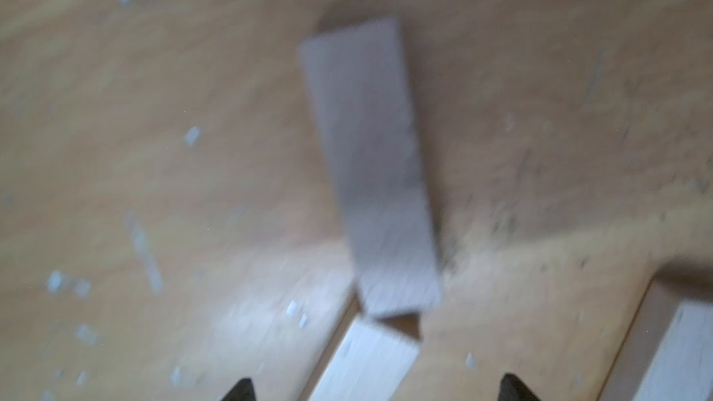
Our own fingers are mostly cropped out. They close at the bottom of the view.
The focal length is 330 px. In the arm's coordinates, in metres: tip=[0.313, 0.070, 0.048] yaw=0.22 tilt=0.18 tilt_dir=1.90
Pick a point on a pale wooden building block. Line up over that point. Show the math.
Pale wooden building block: at (369, 355)
Going straight down, the gripper lands at: (372, 331)
Gap right in the image: about -0.001 m
Gap up in the image: about -0.011 m
Image right, in the arm's axes = (cos(yaw), sin(yaw)) = (cos(0.22), sin(0.22)) = (0.976, 0.218)
Image up, in the arm's axes = (-sin(yaw), cos(yaw)) = (-0.218, 0.976)
Move = gap right * image right + gap up * image up = -0.001 * (0.976, 0.218) + (-0.011) * (-0.218, 0.976) = (0.001, -0.011) m
Target = tip + move = (0.313, 0.070) + (0.001, -0.011) = (0.314, 0.059) m
Distance to move = sqrt(0.001^2 + (-0.011)^2) = 0.011 m
Lined up before the move (within 0.02 m)? 0.011 < 0.02, so yes
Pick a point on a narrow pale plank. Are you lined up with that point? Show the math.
Narrow pale plank: at (366, 106)
Going straight down, the gripper lands at: (372, 331)
Gap right in the image: about -0.002 m
Gap up in the image: about 0.074 m
Image right, in the arm's axes = (cos(yaw), sin(yaw)) = (cos(0.22), sin(0.22)) = (0.976, 0.218)
Image up, in the arm's axes = (-sin(yaw), cos(yaw)) = (-0.218, 0.976)
Move = gap right * image right + gap up * image up = -0.002 * (0.976, 0.218) + 0.074 * (-0.218, 0.976) = (-0.018, 0.072) m
Target = tip + move = (0.313, 0.070) + (-0.018, 0.072) = (0.295, 0.142) m
Distance to move = sqrt((-0.018)^2 + 0.072^2) = 0.074 m
Lined up (within 0.02 m)? 0.074 >= 0.02, so no
